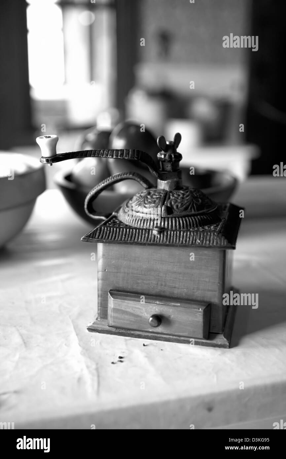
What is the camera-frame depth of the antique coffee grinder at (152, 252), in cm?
67.3
